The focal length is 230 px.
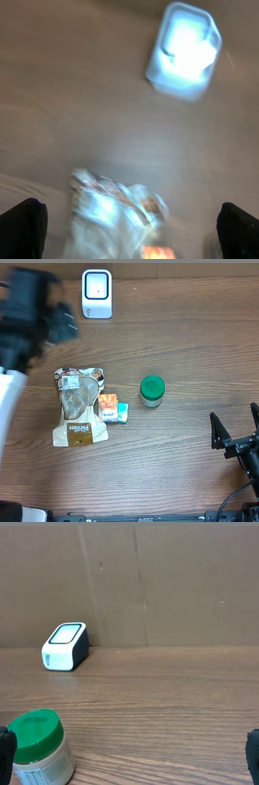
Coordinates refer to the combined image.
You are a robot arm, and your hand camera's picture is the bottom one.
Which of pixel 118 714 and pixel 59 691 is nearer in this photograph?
pixel 118 714

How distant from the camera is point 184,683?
463 mm

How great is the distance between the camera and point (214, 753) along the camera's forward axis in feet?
1.005

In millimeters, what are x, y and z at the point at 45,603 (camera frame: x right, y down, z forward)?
(-253, -158, 709)

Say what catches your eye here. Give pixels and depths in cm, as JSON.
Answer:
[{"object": "scanner", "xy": [64, 645], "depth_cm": 57.8}, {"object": "jar", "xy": [40, 745], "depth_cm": 25.6}, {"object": "cardboard wall", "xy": [195, 583], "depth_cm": 55.3}]

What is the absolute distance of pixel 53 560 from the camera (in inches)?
25.18

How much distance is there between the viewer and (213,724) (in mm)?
354

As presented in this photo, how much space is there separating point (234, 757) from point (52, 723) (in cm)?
23.1

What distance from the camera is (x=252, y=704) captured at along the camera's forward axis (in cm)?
37.9

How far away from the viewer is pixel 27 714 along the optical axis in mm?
303

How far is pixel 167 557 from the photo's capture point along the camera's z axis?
0.547 metres

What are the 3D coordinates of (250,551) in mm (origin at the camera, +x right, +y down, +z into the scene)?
(260, -223, 489)

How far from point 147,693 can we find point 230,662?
0.204m

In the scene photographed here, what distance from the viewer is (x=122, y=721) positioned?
0.390 meters

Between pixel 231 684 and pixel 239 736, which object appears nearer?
pixel 239 736

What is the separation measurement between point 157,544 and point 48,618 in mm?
396

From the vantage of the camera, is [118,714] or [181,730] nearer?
[181,730]

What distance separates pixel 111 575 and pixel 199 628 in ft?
0.874
